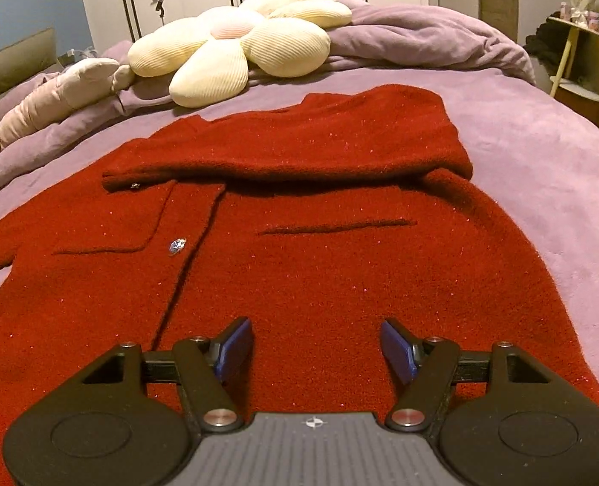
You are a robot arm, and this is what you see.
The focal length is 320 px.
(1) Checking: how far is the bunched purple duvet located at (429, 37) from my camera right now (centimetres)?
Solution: Roughly 50.2 cm
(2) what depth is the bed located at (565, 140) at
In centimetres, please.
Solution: Roughly 27.3 cm
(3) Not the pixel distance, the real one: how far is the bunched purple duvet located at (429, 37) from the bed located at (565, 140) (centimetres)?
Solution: Roughly 37.5 cm
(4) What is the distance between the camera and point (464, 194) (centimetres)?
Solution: Roughly 19.1 cm
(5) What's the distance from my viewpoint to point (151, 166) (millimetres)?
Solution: Roughly 295 mm
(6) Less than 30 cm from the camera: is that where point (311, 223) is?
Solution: Yes
